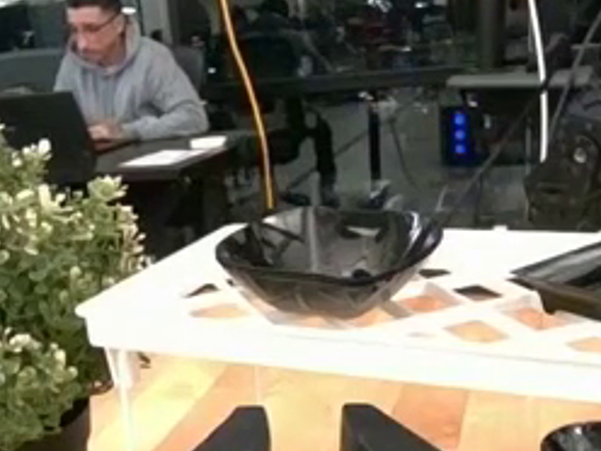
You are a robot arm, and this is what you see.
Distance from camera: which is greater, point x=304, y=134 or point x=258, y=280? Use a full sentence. Depth comparison of point x=304, y=134 and point x=258, y=280: the farther is point x=304, y=134.
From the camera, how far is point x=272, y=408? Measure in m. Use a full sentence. The depth of point x=272, y=408 is 0.53 m.
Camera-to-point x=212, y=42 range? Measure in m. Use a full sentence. The range from the camera to point x=212, y=42 is 3.51 m.
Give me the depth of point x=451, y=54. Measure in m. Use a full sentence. The depth of point x=451, y=54 is 3.57 m.
